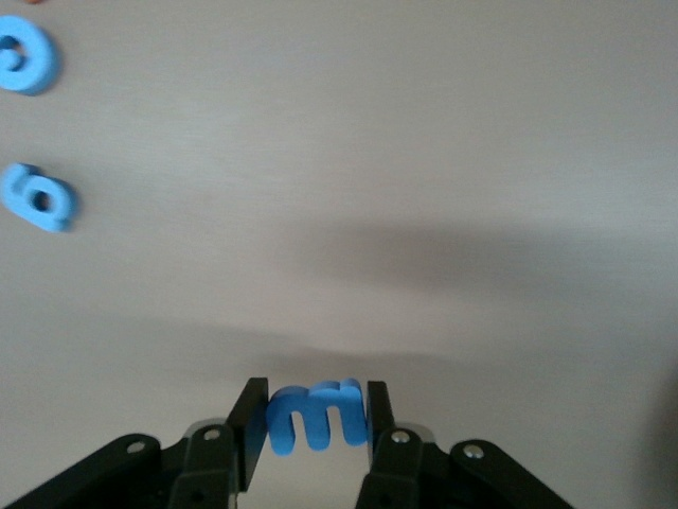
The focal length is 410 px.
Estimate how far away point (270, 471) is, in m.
0.238
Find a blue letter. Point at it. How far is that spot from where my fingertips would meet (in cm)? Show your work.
Where the fingertips would meet: at (316, 414), depth ≈ 16.4 cm
Blue letter: at (316, 416), depth ≈ 15.0 cm
Ahead = object depth − fingertip depth = 15.0 − 16.4 = -1.4 cm
Right of the fingertips ≈ 0.1 cm
Down from the fingertips ≈ -0.5 cm
Total distance = √(ahead² + right² + down²) = √((-1.4)² + 0.1² + (-0.5)²) = 1.5 cm
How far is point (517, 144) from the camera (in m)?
0.213
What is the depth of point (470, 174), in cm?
21.5
